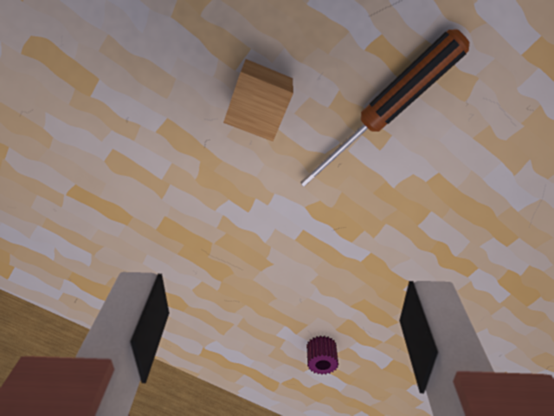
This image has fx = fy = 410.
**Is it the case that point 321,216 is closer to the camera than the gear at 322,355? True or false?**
True

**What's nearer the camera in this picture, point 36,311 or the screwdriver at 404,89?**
The screwdriver at 404,89

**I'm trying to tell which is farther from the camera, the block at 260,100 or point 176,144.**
Point 176,144

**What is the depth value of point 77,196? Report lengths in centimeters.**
~29.3 centimeters

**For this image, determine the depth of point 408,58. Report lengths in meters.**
~0.237 meters

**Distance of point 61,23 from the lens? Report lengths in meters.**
~0.231 meters

